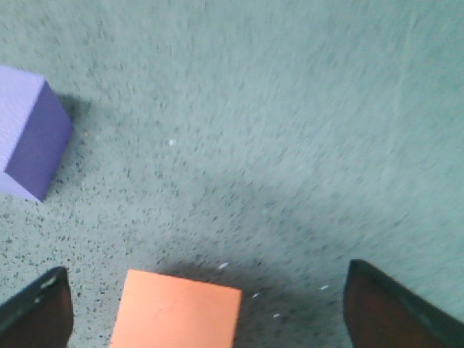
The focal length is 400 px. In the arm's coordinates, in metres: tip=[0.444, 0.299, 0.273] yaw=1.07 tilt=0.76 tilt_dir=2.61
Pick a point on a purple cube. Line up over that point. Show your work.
Purple cube: at (10, 125)
Spot straight below the gripper: (212, 319)
Error right in the image ≈ -0.110 m
Error up in the image ≈ 0.104 m
Image right, in the arm's axes = (cos(yaw), sin(yaw)) = (cos(1.07), sin(1.07)) = (0.480, 0.877)
Image up, in the arm's axes = (-sin(yaw), cos(yaw)) = (-0.877, 0.480)
Move = error right × image right + error up × image up = -0.110 × (0.480, 0.877) + 0.104 × (-0.877, 0.480) = (-0.144, -0.047) m
New position = tip + move = (0.444, 0.299) + (-0.144, -0.047) = (0.300, 0.252) m
Length of the move = √((-0.144)² + (-0.047)²) = 0.151 m
Already lined up (within 0.02 m)? 0.151 ≥ 0.02, so no
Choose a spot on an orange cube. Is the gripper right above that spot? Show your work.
Orange cube: at (176, 323)
Spot straight below the gripper: (212, 319)
Error right in the image ≈ -0.018 m
Error up in the image ≈ -0.002 m
Image right, in the arm's axes = (cos(yaw), sin(yaw)) = (cos(1.07), sin(1.07)) = (0.480, 0.877)
Image up, in the arm's axes = (-sin(yaw), cos(yaw)) = (-0.877, 0.480)
Move = error right × image right + error up × image up = -0.018 × (0.480, 0.877) + (-0.002) × (-0.877, 0.480) = (-0.007, -0.017) m
New position = tip + move = (0.444, 0.299) + (-0.007, -0.017) = (0.437, 0.282) m
Length of the move = √((-0.007)² + (-0.017)²) = 0.018 m
Lined up (within 0.02 m)? 0.018 < 0.02, so yes
